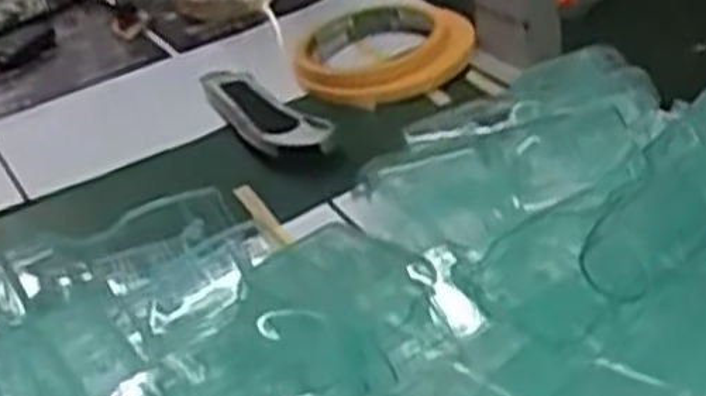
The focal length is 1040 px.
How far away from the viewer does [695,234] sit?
352 millimetres

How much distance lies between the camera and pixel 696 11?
2.558 feet

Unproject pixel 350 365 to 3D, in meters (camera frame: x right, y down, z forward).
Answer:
(-0.001, 0.060, 0.370)

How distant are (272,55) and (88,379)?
399mm

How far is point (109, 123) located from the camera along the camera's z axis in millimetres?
701

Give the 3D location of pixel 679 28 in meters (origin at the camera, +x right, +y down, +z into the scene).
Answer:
(0.248, -0.129, 0.779)

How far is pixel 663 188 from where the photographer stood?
0.37 metres

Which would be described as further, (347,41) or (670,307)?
(347,41)

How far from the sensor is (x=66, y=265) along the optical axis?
0.44 metres

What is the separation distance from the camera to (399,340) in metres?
0.37

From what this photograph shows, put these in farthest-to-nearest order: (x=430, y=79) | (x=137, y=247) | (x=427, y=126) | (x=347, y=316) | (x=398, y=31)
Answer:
(x=398, y=31), (x=430, y=79), (x=427, y=126), (x=137, y=247), (x=347, y=316)

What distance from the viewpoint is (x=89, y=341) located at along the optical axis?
0.40 meters

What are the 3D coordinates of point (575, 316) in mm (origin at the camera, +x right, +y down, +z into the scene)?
(75, 40, 344)

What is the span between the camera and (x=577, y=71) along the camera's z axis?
0.53 meters

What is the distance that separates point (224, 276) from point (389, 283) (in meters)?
0.07

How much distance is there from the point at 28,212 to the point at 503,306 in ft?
1.03

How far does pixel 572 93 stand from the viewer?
20.11 inches

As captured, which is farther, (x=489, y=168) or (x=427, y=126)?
(x=427, y=126)

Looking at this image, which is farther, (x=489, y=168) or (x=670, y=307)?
(x=489, y=168)

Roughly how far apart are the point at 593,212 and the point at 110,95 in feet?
1.19

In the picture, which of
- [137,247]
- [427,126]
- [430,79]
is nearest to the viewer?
[137,247]

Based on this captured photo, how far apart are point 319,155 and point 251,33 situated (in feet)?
0.65

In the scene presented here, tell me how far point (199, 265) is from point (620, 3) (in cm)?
44.8
